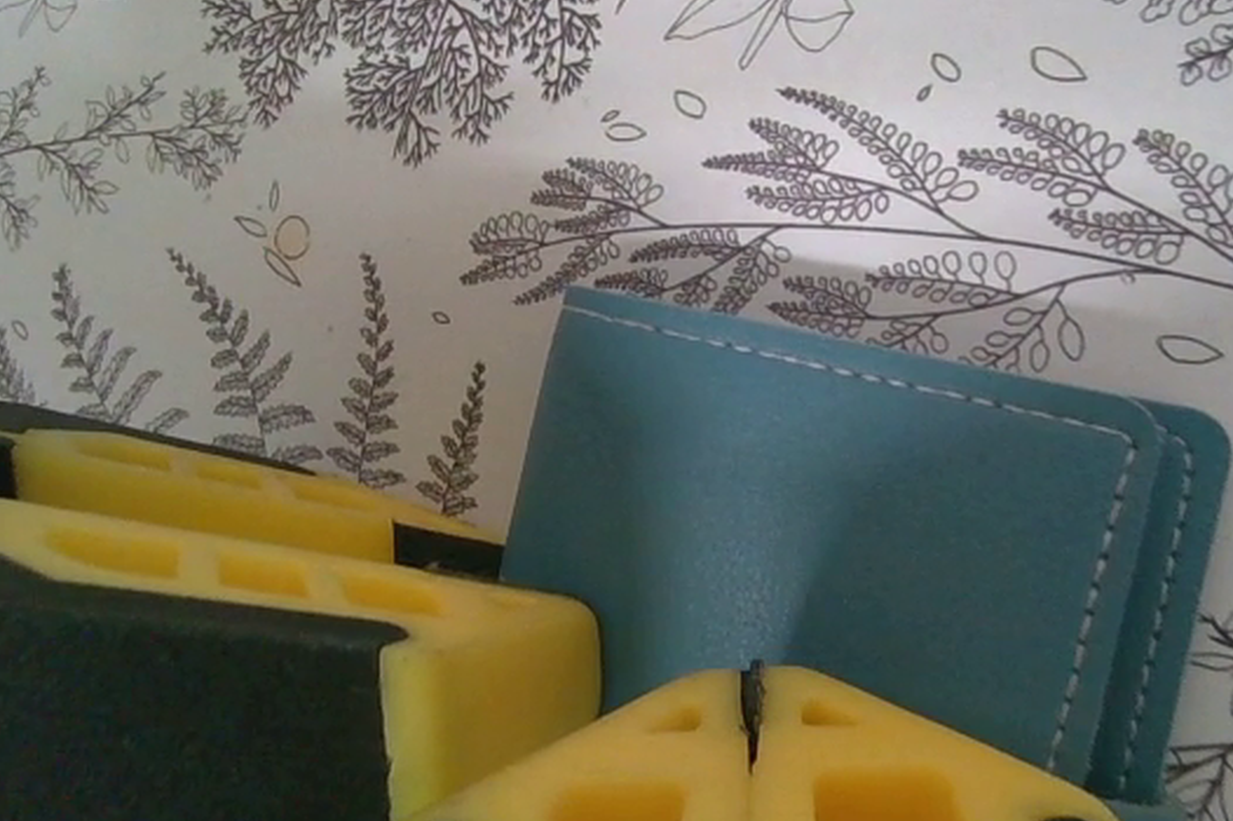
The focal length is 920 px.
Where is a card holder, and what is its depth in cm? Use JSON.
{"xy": [969, 543], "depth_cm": 9.4}
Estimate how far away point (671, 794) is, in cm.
6.9
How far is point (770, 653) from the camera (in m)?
0.101
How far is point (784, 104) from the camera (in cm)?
12.1
